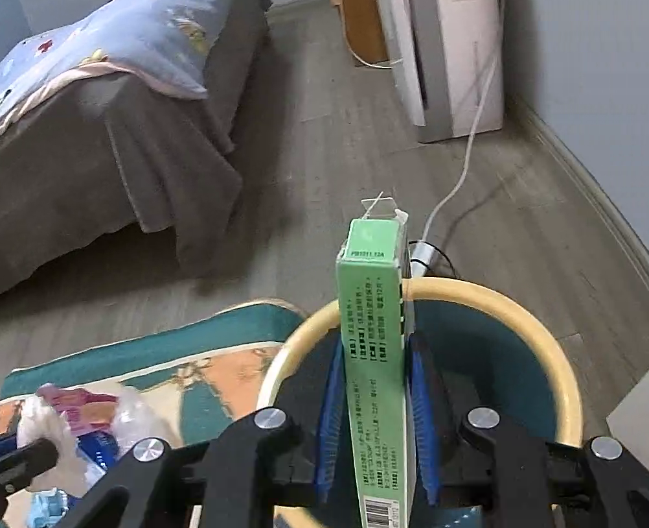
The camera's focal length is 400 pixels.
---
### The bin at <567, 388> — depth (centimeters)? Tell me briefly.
Somewhere near 25.4 cm.

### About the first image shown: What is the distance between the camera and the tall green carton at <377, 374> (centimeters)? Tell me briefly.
Depth: 11.2 cm.

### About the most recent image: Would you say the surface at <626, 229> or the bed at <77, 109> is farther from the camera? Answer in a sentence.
The bed at <77, 109> lies farther out.

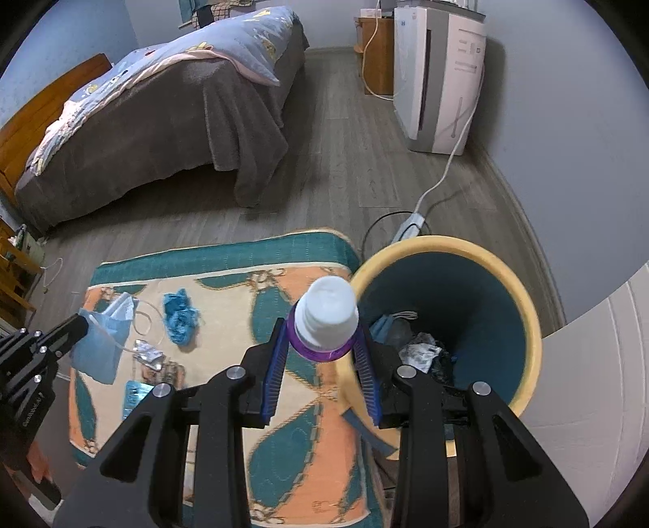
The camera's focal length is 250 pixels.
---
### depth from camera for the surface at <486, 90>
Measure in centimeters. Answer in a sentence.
I'd say 56.6 cm.

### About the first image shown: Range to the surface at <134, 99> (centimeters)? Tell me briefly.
Close to 65.0 cm.

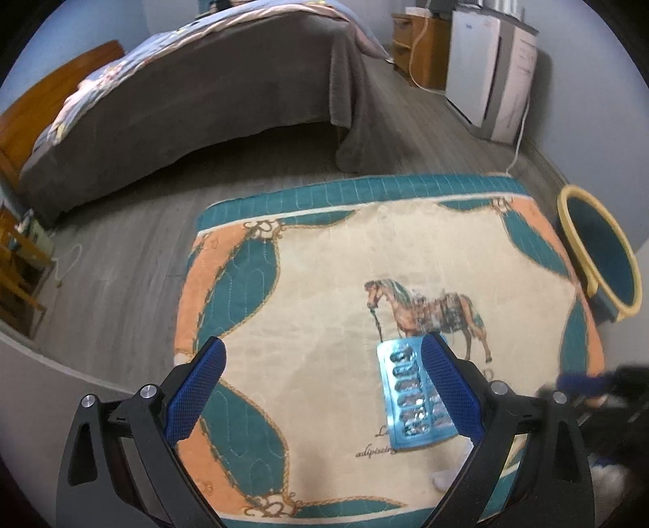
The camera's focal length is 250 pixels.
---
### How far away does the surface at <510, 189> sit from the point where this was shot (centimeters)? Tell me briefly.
Roughly 29.2 cm from the viewpoint.

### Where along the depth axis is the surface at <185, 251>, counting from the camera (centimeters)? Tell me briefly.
About 59.9 cm from the camera.

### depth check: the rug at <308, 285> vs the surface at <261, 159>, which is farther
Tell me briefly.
the surface at <261, 159>

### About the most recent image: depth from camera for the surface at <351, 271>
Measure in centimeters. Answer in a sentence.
I'd estimate 25.9 cm.

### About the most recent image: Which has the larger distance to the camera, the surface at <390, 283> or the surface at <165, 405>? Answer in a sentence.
It's the surface at <390, 283>.

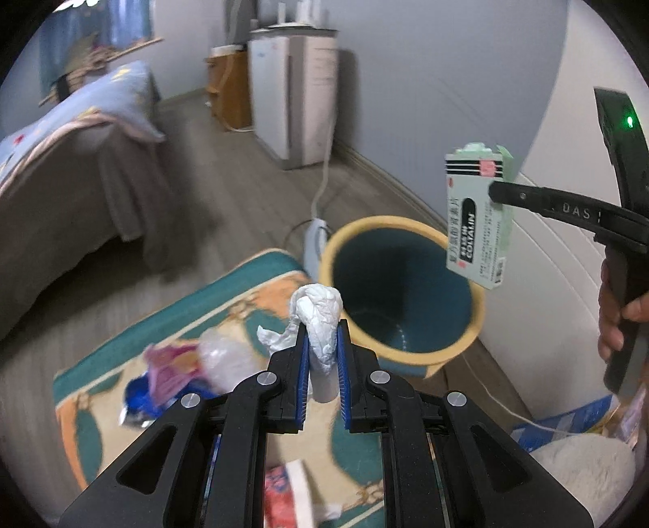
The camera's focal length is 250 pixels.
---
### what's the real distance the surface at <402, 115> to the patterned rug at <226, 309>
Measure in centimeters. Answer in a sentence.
I'd say 76.5 cm.

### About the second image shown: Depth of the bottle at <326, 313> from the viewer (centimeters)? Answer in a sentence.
The depth is 8.6 cm.

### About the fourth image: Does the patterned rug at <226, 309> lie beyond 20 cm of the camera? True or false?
true

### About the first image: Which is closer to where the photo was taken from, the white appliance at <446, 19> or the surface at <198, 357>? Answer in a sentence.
Pretty sure it's the surface at <198, 357>.

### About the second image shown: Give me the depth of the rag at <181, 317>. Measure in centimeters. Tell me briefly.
About 28.1 cm from the camera.

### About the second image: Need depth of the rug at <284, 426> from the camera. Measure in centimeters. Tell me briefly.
Looks like 22.2 cm.

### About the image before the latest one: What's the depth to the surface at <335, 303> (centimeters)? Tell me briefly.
24.3 cm from the camera.

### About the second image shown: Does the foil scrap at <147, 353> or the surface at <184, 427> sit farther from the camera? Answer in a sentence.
I'd go with the foil scrap at <147, 353>.

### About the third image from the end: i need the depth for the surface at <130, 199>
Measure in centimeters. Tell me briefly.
Around 88.7 cm.

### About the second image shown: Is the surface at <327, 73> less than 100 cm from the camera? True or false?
false

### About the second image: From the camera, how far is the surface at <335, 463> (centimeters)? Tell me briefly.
19.6 cm or so.

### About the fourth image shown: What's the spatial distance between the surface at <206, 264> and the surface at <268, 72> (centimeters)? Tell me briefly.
About 74.3 cm apart.

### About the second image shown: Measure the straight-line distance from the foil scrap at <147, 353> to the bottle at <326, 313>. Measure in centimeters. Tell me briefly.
Straight line: 33.7 cm.

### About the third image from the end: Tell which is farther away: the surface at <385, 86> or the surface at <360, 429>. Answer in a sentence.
The surface at <385, 86> lies farther out.

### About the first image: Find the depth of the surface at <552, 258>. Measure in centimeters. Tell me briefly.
Somewhere near 63.3 cm.

